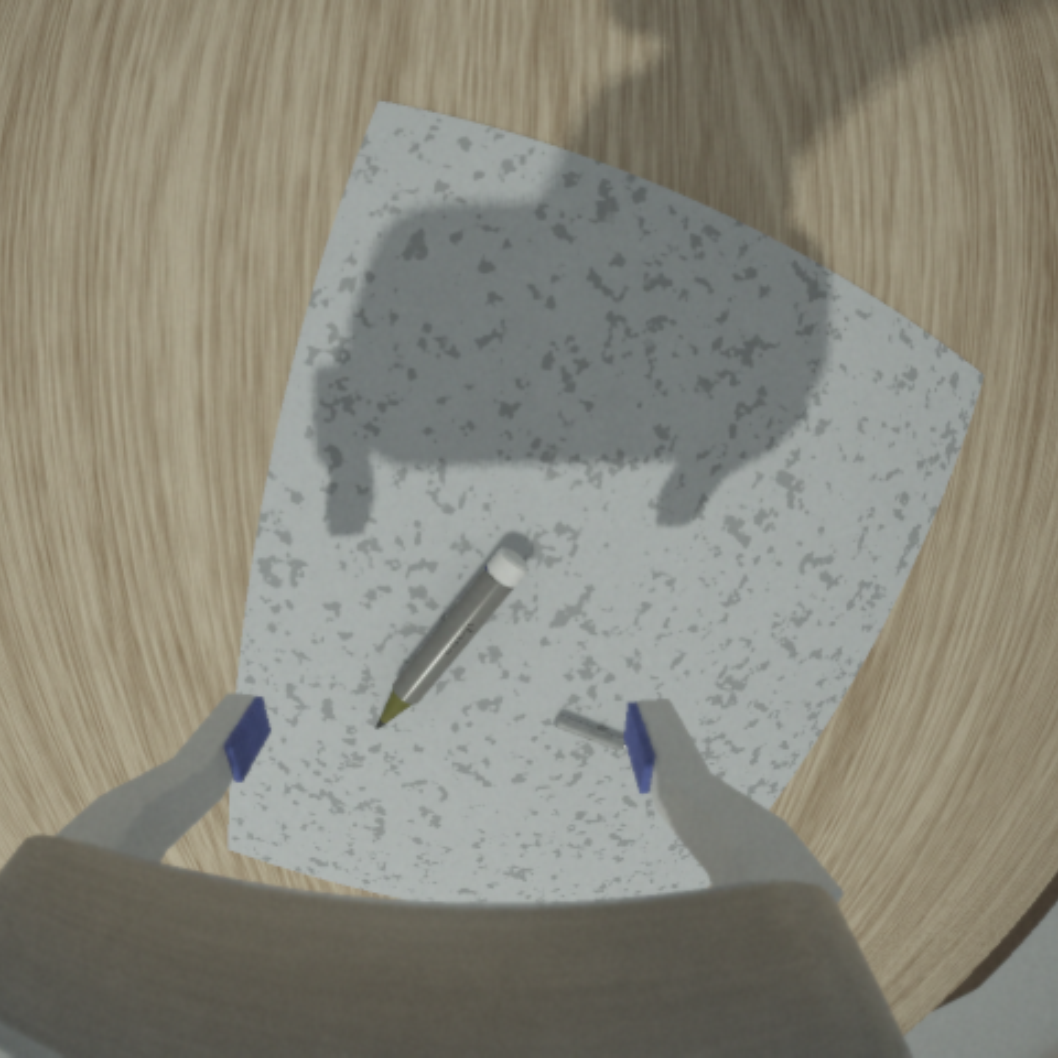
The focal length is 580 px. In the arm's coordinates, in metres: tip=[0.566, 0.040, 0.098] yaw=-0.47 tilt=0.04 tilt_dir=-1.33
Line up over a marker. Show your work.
Marker: at (455, 631)
Spot straight below the gripper: (452, 619)
Offset right in the picture ≈ 0.000 m
Offset up in the picture ≈ -0.003 m
Picture right, in the arm's axes = (cos(yaw), sin(yaw)) = (cos(-0.47), sin(-0.47)) = (0.892, -0.453)
Picture up, in the arm's axes = (-sin(yaw), cos(yaw)) = (0.453, 0.892)
Move = offset right · picture right + offset up · picture up = 0.000 · (0.892, -0.453) + (-0.003) · (0.453, 0.892) = (-0.001, -0.003) m
Goal = tip + move = (0.566, 0.040) + (-0.001, -0.003) = (0.565, 0.037) m
Length of the move = √((-0.001)² + (-0.003)²) = 0.003 m
Lined up to begin with (within 0.02 m)? 0.003 < 0.02, so yes
